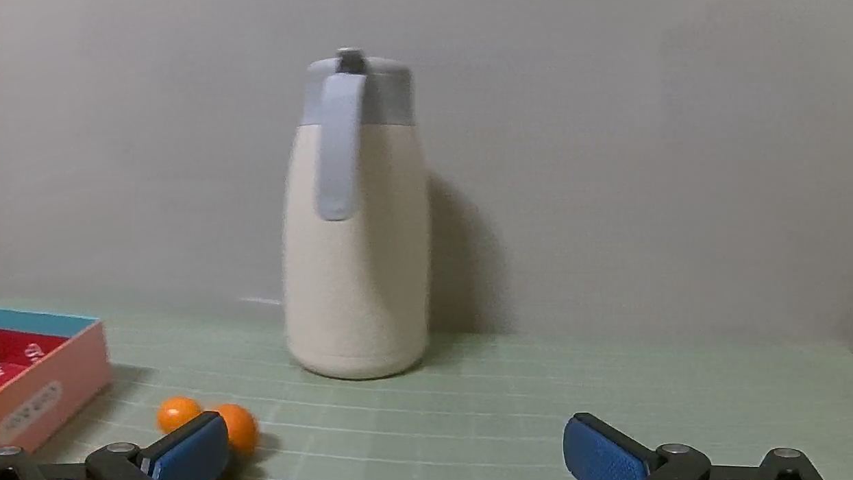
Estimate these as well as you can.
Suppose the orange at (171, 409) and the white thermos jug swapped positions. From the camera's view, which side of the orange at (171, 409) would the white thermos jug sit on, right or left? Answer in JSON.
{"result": "left"}

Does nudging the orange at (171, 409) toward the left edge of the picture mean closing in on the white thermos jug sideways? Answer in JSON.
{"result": "no"}

